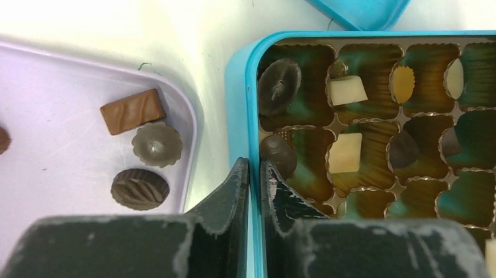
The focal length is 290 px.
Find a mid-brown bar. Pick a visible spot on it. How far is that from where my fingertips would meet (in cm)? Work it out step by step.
Where the fingertips would meet: pixel (255, 163), depth ≈ 14.9 cm
Mid-brown bar: pixel (133, 111), depth ≈ 17.4 cm
Ahead = object depth − fingertip depth = 17.4 − 14.9 = 2.5 cm
Right of the fingertips ≈ -7.5 cm
Down from the fingertips ≈ -2.9 cm
Total distance = √(ahead² + right² + down²) = √(2.5² + (-7.5)² + (-2.9)²) = 8.4 cm
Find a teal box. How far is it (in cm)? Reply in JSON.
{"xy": [242, 100], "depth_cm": 14.2}
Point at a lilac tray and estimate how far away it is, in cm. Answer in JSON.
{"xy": [53, 87], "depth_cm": 17.6}
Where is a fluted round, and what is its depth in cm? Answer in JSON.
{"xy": [157, 144], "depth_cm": 17.2}
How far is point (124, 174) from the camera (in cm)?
18.6
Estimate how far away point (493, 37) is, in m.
0.16
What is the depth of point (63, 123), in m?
0.18
